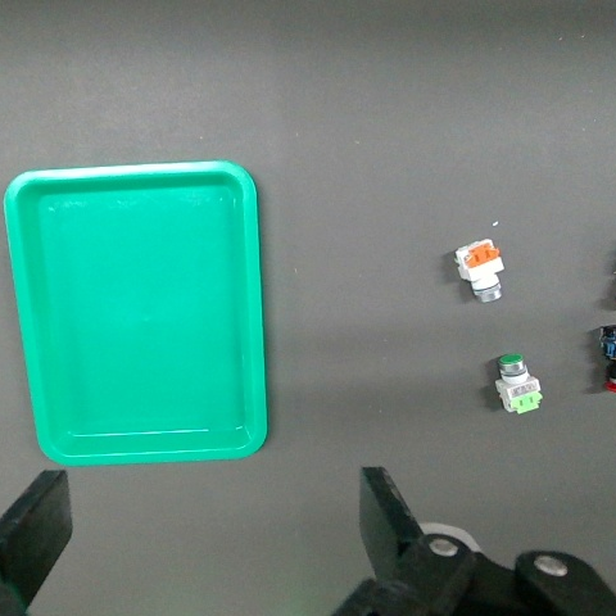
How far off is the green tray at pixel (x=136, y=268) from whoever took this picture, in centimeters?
55.6 centimeters
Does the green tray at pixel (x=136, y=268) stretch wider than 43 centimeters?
no
